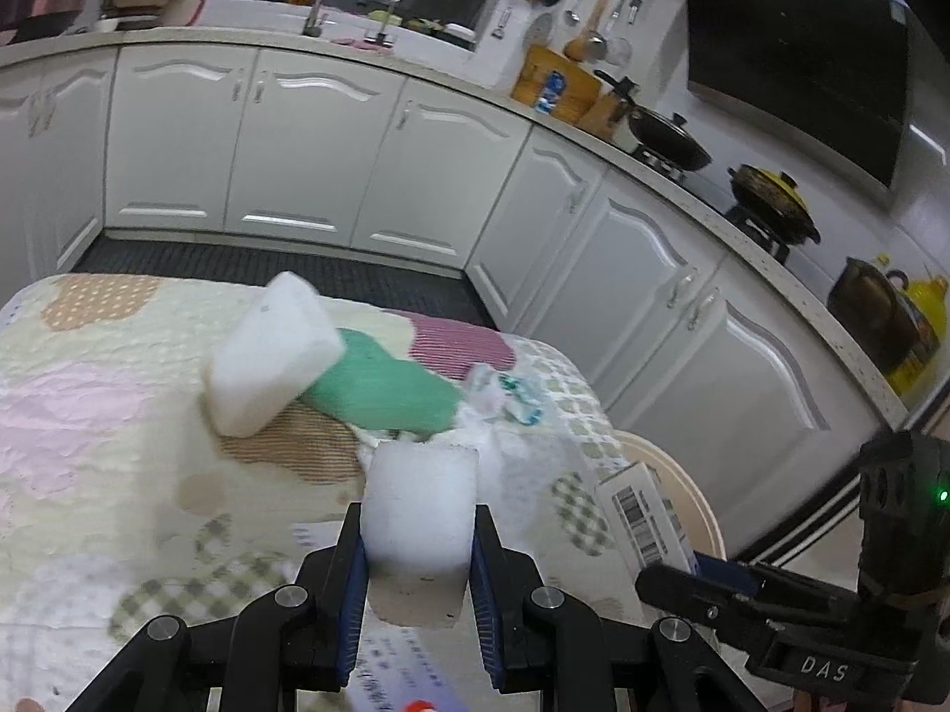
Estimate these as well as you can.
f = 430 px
1. For a viewer looking at a mirror reflection of this photo, which item sits on the left-hand side, the large white foam block located at (271,362) or the small white foam block located at (420,511)?
The small white foam block
2. If the small white foam block located at (420,511) drifted to the left in the image and the large white foam block located at (271,362) didn't move, would the two get closer horizontally?
Yes
3. Judging sizes from this photo as if everything were the same distance away, would you overestimate or underestimate the size of the large white foam block located at (271,362) relative to the small white foam block located at (420,511)?
Underestimate
4. With +z pointing forward from the camera, does the small white foam block located at (420,511) have the lesser z coordinate compared with the large white foam block located at (271,362)?
Yes
5. Trimming the image upward from its lower edge, which of the large white foam block located at (271,362) or the small white foam block located at (420,511) is the first to be trimmed off?
The small white foam block
